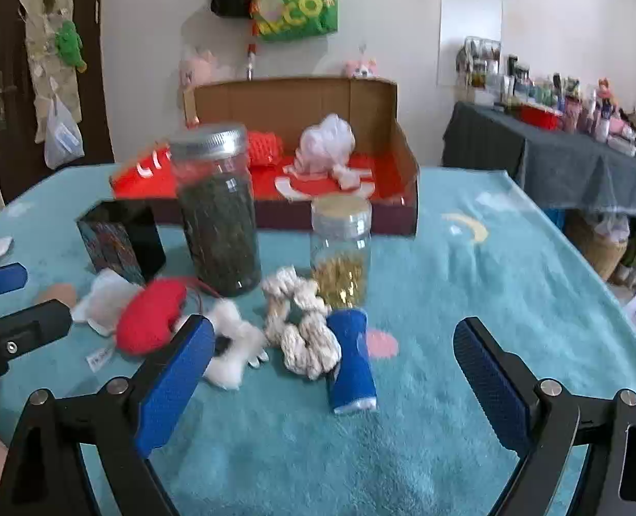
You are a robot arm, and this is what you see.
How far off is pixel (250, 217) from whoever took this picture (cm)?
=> About 23.1 centimeters
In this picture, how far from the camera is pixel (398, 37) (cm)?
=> About 106.5 centimeters
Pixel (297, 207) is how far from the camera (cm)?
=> About 30.2 centimeters
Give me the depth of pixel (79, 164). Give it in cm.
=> About 125.4 centimeters
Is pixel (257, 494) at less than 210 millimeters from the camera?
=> Yes
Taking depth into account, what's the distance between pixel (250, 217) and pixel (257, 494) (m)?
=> About 0.184 meters
